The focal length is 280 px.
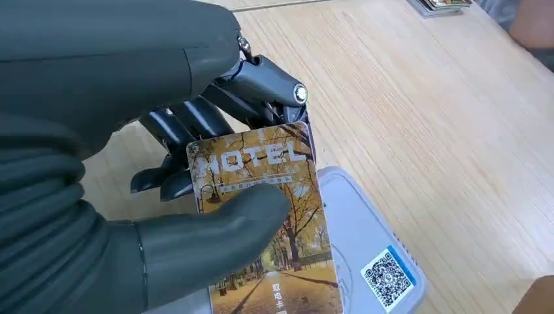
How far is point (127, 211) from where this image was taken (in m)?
0.150

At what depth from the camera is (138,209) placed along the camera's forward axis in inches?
5.96

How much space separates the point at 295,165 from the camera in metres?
0.112

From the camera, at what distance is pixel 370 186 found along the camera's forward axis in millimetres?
199

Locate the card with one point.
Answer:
[306,233]

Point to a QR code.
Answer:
(387, 280)
